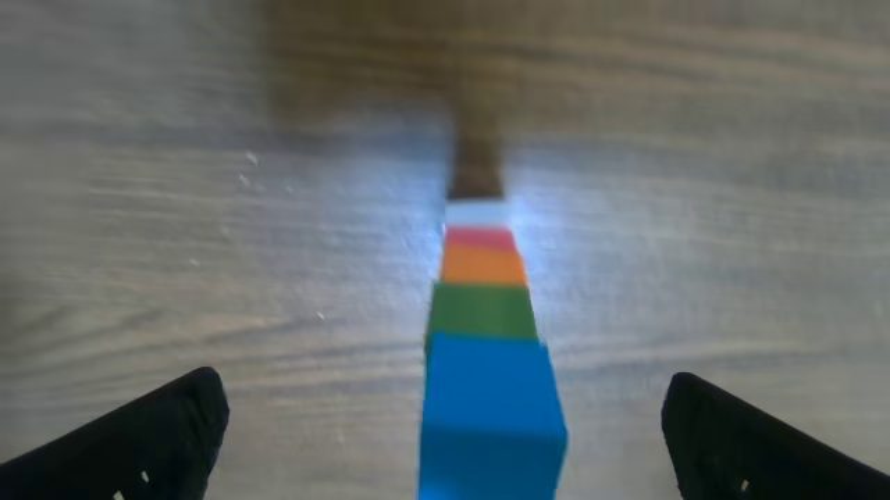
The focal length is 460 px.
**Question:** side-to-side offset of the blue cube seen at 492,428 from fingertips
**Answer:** Right by 0.009 m

